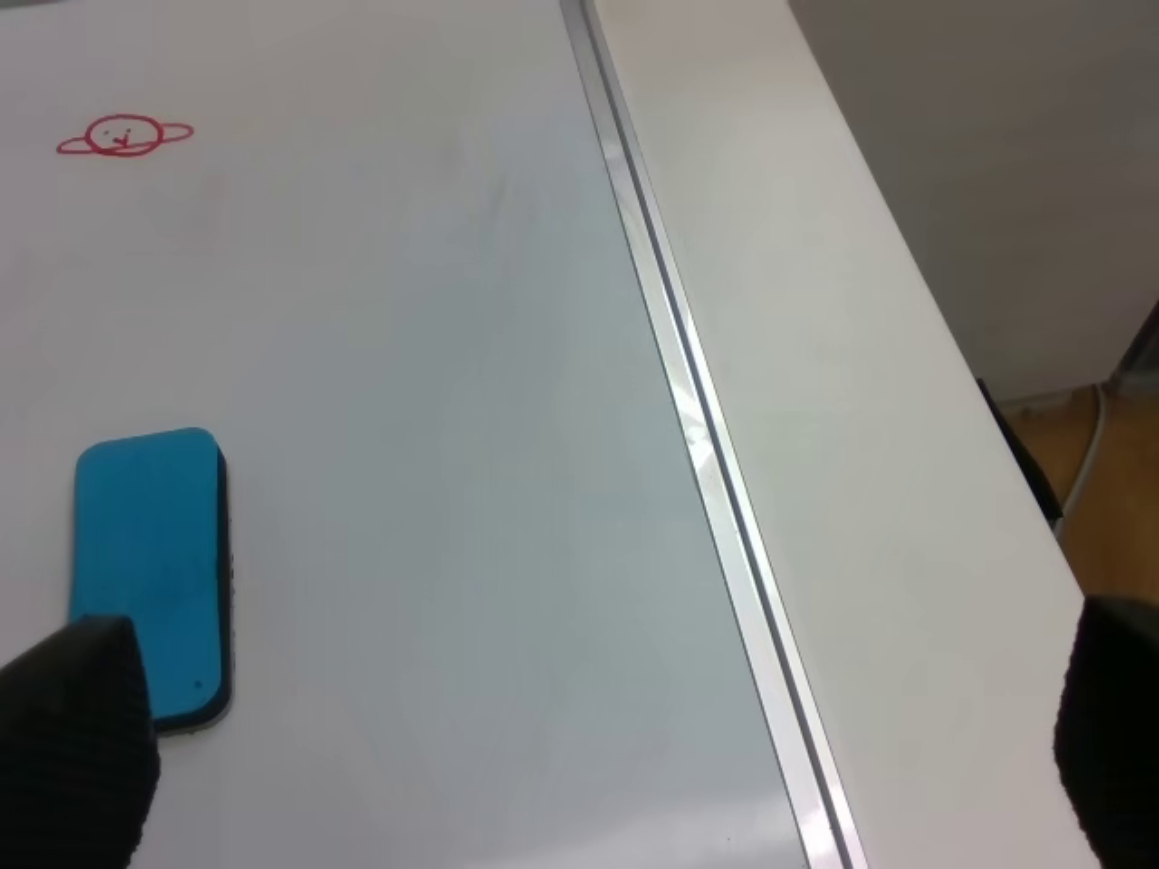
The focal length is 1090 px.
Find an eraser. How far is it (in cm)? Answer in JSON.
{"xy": [151, 571], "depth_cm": 40.0}
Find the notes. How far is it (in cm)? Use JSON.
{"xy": [120, 136], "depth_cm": 58.1}
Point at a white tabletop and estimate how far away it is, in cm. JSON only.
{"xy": [870, 362], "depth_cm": 46.8}
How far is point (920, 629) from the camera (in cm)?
38.9
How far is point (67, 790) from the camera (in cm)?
10.1
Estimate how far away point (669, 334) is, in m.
0.48
